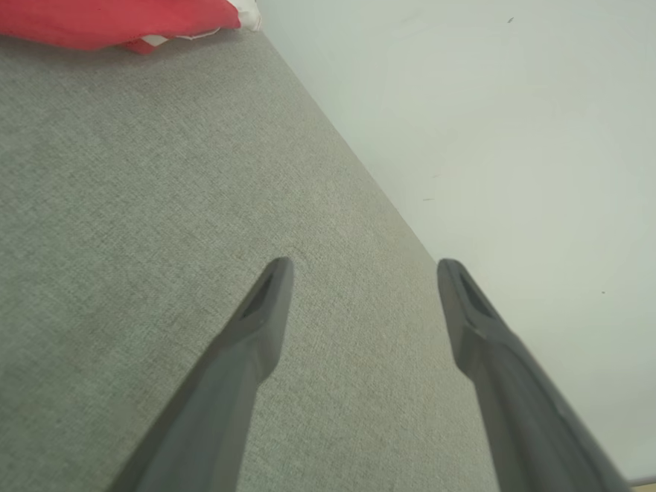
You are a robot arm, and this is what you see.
[request] What depth would a depth sensor at the camera report for pixel (198, 77)? [m] Roughly is fine.
[reply] Estimated at 0.25 m.
[request] What depth would a depth sensor at the camera report for pixel (190, 237)? [m] Roughly is fine.
[reply] Estimated at 0.19 m.
[request] What depth would a depth sensor at the camera report for the garment at pixel (62, 6)? [m] Roughly is fine.
[reply] Estimated at 0.15 m.
[request] What depth would a depth sensor at the camera report for pixel (655, 223)? [m] Roughly is fine.
[reply] Estimated at 0.60 m.
[request] What depth would a depth sensor at the camera report for pixel (100, 128)? [m] Roughly is fine.
[reply] Estimated at 0.18 m.
